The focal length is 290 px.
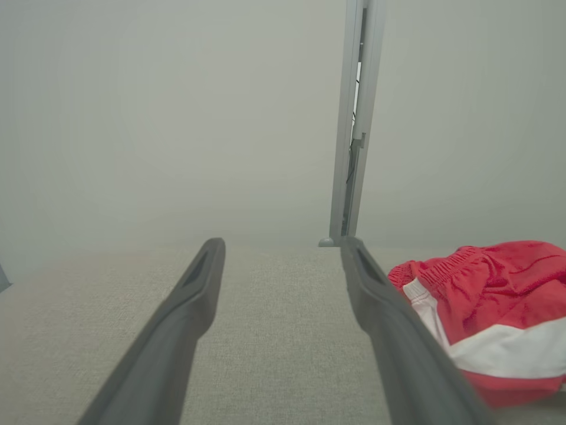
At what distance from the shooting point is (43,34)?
0.570m

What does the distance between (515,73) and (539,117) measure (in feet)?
0.370

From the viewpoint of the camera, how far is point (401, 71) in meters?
0.585

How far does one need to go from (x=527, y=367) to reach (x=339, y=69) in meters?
0.564

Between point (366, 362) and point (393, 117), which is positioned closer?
point (366, 362)

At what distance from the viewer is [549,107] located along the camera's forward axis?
59.0 centimetres

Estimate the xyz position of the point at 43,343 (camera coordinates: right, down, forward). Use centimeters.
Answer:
(-22.9, 12.5, 26.5)

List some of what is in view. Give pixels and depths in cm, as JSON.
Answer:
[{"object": "garment", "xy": [505, 312], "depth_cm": 19.5}]

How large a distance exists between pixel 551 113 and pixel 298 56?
0.550m

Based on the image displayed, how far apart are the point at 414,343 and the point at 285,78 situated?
60.7cm

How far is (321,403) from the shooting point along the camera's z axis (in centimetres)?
20.5

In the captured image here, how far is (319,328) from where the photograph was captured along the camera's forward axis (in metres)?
0.272

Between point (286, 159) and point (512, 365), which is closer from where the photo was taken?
point (512, 365)

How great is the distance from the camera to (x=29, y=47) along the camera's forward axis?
0.579m

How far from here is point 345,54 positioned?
57.3cm

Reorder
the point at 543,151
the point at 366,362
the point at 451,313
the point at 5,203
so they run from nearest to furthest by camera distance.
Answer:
the point at 451,313, the point at 366,362, the point at 543,151, the point at 5,203

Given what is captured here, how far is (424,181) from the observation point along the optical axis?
670 millimetres

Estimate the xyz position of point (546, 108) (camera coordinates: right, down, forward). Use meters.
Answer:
(0.559, -0.222, 0.592)
